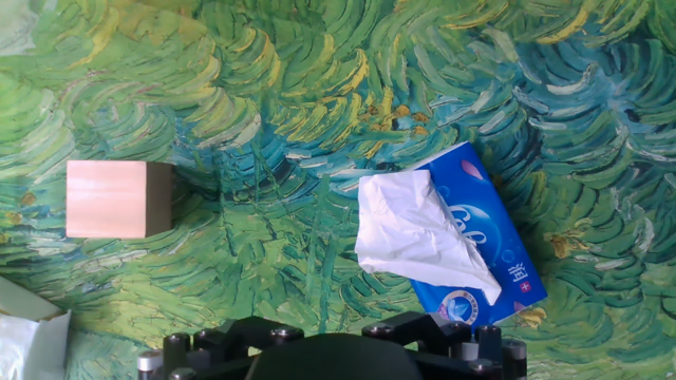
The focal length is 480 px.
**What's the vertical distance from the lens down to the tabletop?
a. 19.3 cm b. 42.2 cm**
b.

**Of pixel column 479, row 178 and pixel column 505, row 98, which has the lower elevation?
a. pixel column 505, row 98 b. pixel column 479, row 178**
a.

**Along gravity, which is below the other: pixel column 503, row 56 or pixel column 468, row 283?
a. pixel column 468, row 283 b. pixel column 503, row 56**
b.

